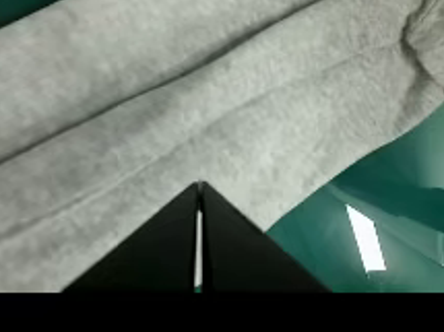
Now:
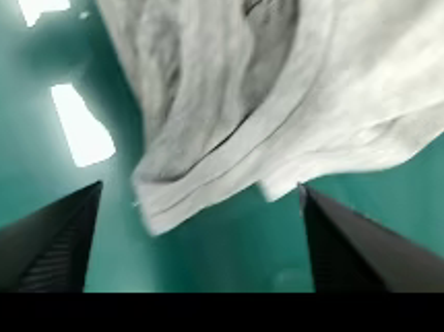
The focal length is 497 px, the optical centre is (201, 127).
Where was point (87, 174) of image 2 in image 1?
out of view
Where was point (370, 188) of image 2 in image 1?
out of view
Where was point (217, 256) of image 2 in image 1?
out of view
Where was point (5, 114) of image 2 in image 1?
out of view
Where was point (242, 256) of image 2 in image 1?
out of view
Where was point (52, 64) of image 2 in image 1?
out of view
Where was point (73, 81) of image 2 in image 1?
out of view
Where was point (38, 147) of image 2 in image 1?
out of view
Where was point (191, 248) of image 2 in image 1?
out of view
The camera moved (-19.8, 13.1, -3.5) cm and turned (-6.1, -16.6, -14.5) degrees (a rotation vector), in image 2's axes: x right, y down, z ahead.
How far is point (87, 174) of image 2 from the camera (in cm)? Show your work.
Same point in image 1: out of view, so can't triangulate
Estimated depth ≈ 28.9 cm
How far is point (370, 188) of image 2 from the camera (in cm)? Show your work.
Same point in image 1: out of view, so can't triangulate
Estimated depth ≈ 33.0 cm
